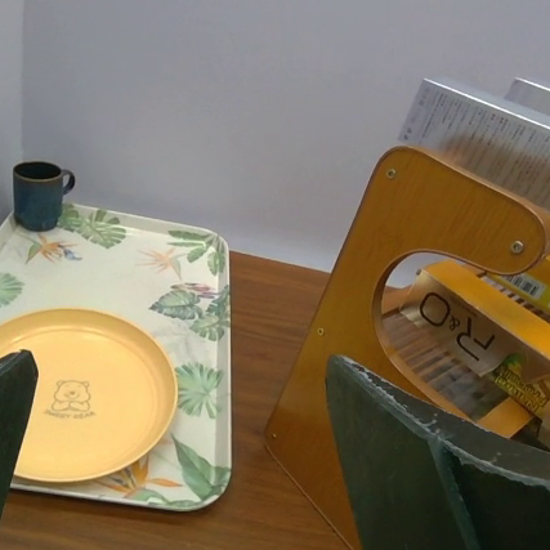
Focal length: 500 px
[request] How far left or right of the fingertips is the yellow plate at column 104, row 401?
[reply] Left by 8.6 cm.
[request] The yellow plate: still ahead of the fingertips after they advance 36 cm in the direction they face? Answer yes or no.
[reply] No.
